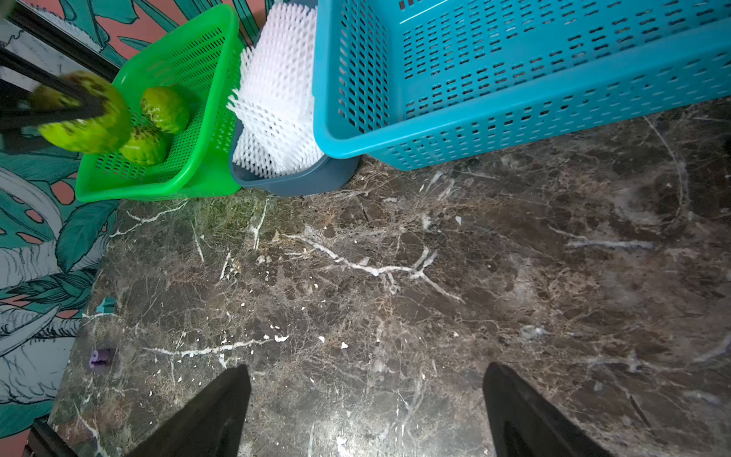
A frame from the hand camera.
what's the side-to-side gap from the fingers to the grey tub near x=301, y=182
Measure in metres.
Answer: Close to 0.067 m left.
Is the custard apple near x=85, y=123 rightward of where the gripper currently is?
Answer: No
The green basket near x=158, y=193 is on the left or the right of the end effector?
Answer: The answer is left.
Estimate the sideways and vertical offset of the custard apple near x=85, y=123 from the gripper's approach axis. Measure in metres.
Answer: Shift 0.290 m left and 0.066 m up.
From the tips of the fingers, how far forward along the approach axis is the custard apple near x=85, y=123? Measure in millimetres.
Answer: About 222 mm.
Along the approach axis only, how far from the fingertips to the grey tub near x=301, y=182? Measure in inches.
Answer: That'd be 8.2 in.
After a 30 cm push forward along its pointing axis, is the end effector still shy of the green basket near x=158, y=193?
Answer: No
